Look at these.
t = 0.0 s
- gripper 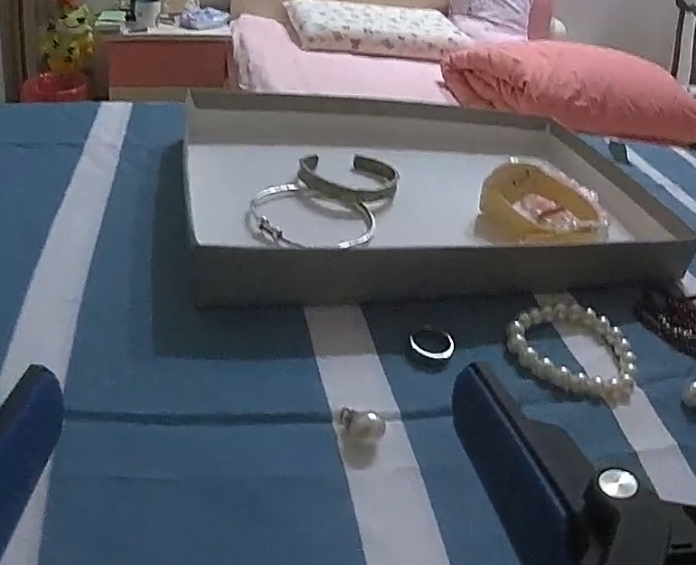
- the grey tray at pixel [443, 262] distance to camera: 26.0 centimetres
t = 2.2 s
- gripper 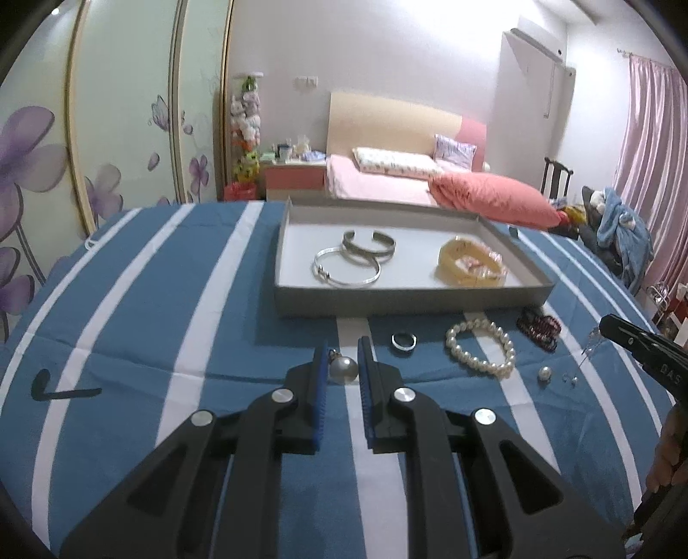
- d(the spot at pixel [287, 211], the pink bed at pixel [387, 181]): 142.6 centimetres
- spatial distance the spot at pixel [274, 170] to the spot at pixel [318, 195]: 38.1 centimetres
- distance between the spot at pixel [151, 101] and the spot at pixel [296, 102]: 126.1 centimetres
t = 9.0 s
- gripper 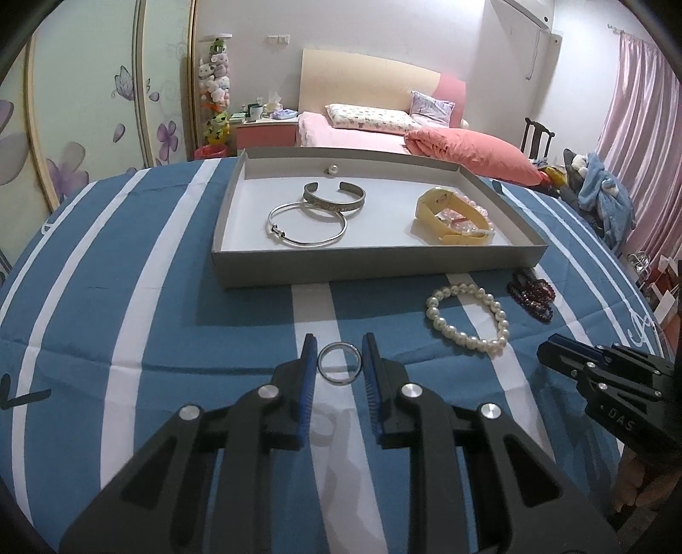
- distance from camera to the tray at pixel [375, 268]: 18.7 centimetres
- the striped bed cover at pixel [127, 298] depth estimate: 15.3 centimetres
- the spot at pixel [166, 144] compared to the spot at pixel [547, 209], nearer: the spot at pixel [547, 209]
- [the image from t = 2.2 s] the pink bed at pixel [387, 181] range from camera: 161.0 centimetres
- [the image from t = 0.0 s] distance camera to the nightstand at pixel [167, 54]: 174.5 centimetres
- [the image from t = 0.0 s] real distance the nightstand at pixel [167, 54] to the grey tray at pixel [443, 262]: 180.4 centimetres
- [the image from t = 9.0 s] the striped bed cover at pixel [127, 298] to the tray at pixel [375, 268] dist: 19.4 centimetres
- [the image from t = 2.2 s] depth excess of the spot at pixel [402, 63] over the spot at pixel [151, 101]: 83.8 centimetres
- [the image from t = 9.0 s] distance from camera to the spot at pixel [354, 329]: 16.6 centimetres
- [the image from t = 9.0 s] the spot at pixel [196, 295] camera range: 16.7 centimetres
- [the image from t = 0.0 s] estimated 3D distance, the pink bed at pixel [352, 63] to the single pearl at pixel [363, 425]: 164.7 centimetres
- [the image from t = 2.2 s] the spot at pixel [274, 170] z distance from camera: 176.0 centimetres
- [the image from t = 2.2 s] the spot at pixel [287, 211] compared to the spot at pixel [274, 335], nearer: the spot at pixel [274, 335]
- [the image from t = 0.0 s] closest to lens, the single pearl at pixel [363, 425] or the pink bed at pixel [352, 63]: the single pearl
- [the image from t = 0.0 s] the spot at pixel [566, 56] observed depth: 132.6 centimetres
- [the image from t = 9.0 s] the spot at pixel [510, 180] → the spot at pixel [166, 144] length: 203.4 centimetres
